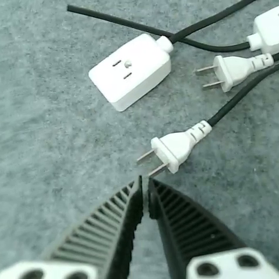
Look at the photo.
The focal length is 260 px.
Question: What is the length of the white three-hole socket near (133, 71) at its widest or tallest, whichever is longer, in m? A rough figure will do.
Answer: 0.05 m

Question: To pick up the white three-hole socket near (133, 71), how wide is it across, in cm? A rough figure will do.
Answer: 3 cm

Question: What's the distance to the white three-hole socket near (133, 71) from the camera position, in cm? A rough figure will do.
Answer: 15 cm

